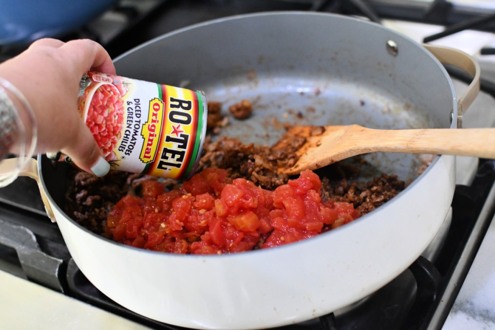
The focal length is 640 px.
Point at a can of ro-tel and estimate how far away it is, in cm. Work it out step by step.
Position in the image: (144, 124)
Edge pixels: (79, 96), (201, 148)
Size in pixels = sqrt((201 - 79)**2 + (148 - 96)**2) = 133 px
Physical size ~ 8.4 cm
Depth = focal length * physical size / size in pixels = 640 * 8.4 / 133 = 40.4 cm
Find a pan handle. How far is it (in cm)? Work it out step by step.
Position in the image: (464, 66)
Edge pixels: (449, 47), (461, 126)
Size in pixels = sqrt((461 - 449)**2 + (126 - 47)**2) = 80 px
Physical size ~ 5.4 cm
Depth = focal length * physical size / size in pixels = 640 * 5.4 / 80 = 43.2 cm
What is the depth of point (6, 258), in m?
0.447
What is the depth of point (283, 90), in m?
0.560
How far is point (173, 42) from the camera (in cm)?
52.5
